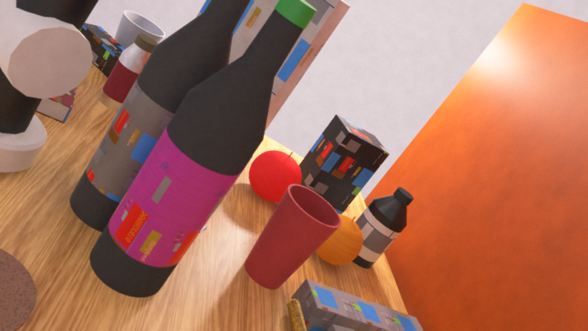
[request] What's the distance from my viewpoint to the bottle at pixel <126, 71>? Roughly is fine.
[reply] About 75cm
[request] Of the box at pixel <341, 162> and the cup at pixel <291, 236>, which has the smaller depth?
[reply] The cup
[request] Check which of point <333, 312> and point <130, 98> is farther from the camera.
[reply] Point <333, 312>
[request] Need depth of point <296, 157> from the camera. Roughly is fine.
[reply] About 109cm
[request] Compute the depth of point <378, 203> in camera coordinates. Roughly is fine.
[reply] About 82cm
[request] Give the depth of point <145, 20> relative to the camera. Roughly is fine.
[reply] About 95cm
